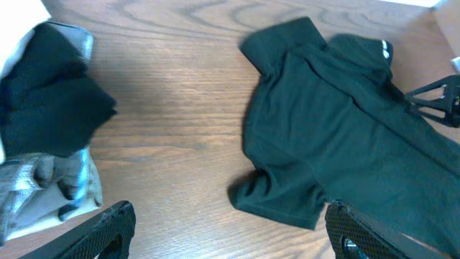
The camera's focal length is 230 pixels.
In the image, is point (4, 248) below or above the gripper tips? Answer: below
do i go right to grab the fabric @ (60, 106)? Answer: no
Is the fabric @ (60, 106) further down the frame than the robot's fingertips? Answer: no
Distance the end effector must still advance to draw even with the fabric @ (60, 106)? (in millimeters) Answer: 131 mm
